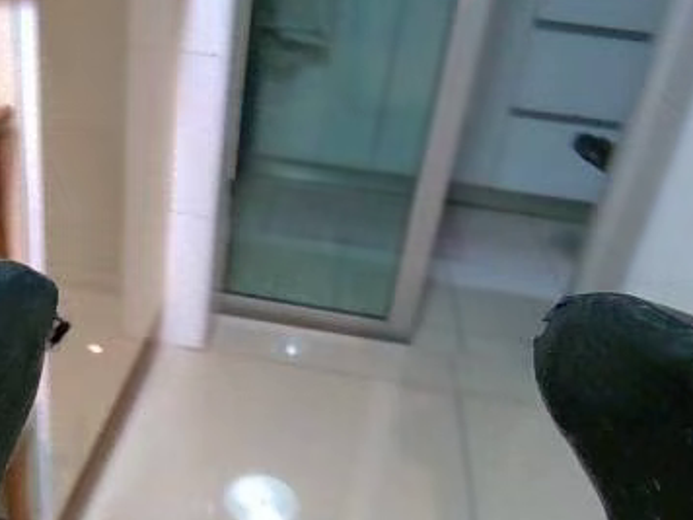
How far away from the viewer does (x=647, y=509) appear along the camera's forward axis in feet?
0.289

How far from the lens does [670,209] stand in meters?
1.201

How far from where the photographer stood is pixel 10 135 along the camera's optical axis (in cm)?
68.4

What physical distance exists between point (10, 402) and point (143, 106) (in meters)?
0.958

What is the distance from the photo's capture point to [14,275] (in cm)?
8.9

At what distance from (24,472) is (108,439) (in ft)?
0.966

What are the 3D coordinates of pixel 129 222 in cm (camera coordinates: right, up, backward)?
(-29.0, 4.9, -101.9)

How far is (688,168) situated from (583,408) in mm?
1173

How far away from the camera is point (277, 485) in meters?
1.123

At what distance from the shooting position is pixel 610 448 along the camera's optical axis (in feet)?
0.308

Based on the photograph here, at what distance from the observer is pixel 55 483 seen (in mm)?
901

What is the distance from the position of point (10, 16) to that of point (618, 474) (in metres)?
0.677

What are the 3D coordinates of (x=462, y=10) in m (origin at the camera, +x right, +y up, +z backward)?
(0.174, 0.384, -1.233)

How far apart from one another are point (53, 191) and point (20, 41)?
15.9 cm

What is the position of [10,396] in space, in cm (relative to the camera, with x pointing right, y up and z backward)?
(-3.8, -1.6, -8.5)

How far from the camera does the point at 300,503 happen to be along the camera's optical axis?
110.3cm

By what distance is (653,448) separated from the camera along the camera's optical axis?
86mm

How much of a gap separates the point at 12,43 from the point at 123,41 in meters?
0.235
